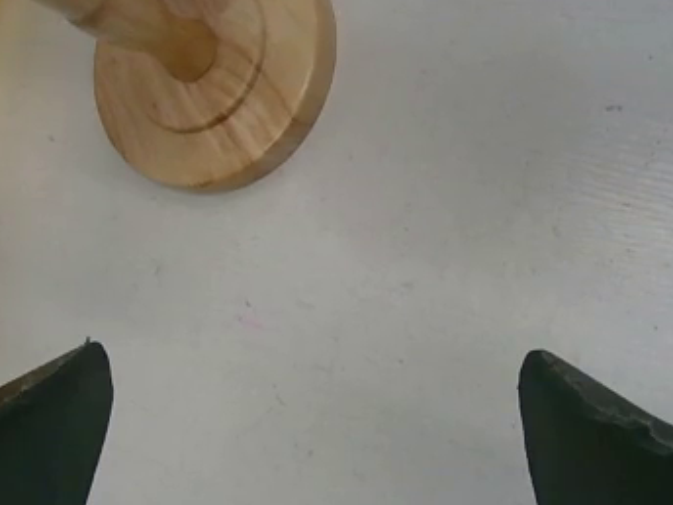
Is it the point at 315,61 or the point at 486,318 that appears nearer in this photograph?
the point at 486,318

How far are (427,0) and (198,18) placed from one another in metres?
0.127

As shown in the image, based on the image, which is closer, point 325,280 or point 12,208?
point 325,280

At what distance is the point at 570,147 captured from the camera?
0.362 m

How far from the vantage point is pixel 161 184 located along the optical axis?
465mm

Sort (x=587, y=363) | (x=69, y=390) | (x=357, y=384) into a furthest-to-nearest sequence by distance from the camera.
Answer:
1. (x=357, y=384)
2. (x=587, y=363)
3. (x=69, y=390)

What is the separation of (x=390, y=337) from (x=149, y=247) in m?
0.166

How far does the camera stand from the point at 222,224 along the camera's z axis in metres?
0.446

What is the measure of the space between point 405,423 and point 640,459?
303 millimetres

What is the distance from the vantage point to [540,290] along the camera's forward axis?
0.363 meters

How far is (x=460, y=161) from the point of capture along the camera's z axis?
385 millimetres

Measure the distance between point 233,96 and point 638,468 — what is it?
1.169 feet

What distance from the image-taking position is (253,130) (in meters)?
0.415

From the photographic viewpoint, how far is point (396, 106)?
1.324ft

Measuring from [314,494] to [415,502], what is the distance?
0.058 m

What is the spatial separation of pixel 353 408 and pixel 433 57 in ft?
0.610

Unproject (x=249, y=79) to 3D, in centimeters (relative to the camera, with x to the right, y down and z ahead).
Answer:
(-4.6, -9.2, 41.3)

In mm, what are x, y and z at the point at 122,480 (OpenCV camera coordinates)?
(-131, 139, 463)

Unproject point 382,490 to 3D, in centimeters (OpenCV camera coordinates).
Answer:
(2.4, 12.2, 38.9)

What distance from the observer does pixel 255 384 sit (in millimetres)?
427

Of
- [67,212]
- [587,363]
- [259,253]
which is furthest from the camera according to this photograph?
[67,212]

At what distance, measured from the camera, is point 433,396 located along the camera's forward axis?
381 millimetres
